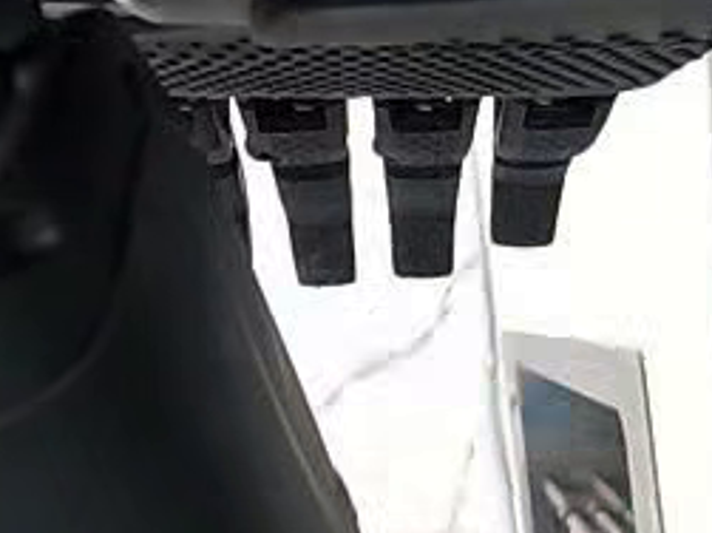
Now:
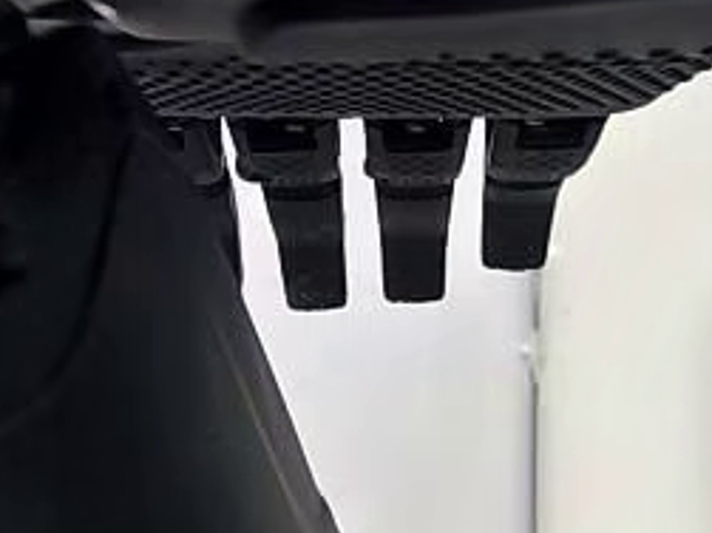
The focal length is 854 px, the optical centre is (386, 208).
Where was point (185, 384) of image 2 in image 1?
on the gripper
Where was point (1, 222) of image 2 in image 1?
on the gripper
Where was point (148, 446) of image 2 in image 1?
on the gripper
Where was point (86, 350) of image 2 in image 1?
on the gripper
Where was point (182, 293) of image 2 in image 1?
on the gripper
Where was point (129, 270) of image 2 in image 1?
on the gripper
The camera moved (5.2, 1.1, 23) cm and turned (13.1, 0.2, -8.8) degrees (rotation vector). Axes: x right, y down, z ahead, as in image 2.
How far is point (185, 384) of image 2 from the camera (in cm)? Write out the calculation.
Match in image 1: it moves with the camera, so can't triangulate
Depth by eye ≈ 6.2 cm
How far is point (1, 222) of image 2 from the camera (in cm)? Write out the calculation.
Match in image 1: it moves with the camera, so can't triangulate
Depth by eye ≈ 5.2 cm
